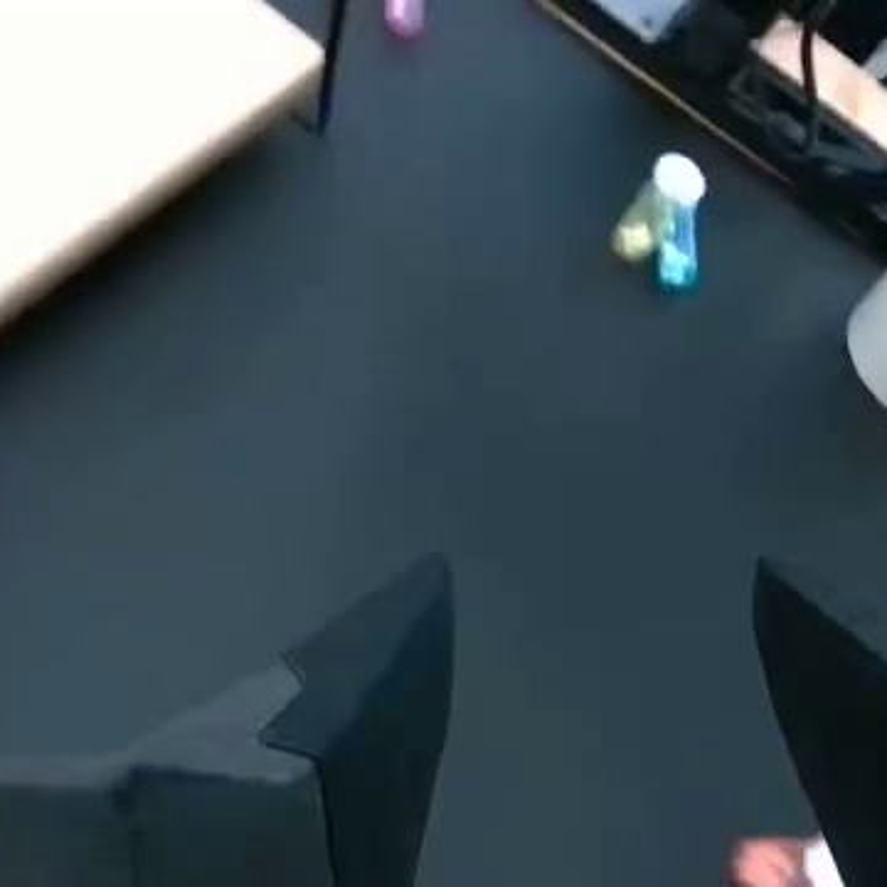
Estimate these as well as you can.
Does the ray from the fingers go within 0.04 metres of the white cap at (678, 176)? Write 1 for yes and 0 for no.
0
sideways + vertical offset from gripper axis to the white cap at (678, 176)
0.069 metres to the right, 0.049 metres up
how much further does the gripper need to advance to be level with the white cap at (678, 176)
0.354 metres
